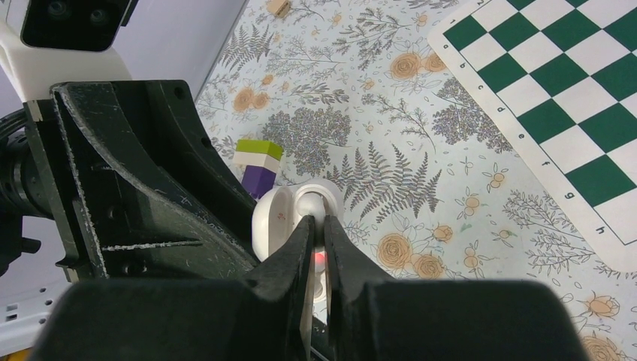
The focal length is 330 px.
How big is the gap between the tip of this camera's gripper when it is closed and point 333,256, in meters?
0.052

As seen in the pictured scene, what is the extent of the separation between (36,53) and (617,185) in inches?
16.51

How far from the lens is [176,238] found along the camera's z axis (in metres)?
0.157

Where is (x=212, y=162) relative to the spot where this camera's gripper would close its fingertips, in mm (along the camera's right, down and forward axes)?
(-60, -30, 33)

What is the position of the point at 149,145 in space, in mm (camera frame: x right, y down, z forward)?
(-96, -22, 180)

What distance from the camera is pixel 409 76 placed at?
41.6 centimetres

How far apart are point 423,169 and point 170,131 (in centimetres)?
28.0

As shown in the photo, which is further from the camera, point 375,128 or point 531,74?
point 375,128

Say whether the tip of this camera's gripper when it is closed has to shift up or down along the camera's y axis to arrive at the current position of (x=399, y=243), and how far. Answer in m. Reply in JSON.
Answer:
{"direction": "down", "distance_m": 0.048}

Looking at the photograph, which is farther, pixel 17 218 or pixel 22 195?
pixel 17 218

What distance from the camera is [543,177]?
314 mm

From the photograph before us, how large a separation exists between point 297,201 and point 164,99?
9.5cm

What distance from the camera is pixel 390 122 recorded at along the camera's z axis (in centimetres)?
41.1

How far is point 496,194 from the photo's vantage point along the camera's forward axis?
330 mm

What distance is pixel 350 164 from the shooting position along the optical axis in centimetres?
42.4

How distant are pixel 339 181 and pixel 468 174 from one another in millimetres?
155

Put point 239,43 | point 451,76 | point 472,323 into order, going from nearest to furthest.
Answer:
point 472,323
point 451,76
point 239,43

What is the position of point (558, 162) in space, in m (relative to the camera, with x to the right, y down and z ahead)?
(0.229, -0.021, 0.311)

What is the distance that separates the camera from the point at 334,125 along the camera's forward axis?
45.2 cm

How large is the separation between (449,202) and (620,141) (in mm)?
157

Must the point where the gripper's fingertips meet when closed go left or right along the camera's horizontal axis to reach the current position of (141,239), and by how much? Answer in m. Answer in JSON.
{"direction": "left", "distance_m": 0.089}

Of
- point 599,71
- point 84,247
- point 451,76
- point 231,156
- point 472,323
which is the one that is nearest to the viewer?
point 472,323

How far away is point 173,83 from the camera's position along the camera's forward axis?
0.183m

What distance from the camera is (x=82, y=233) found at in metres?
0.154

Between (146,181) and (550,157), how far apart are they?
34.9 centimetres

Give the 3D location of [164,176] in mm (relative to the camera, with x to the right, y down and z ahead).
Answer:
(-74, -4, 152)

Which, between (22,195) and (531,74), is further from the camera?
(531,74)
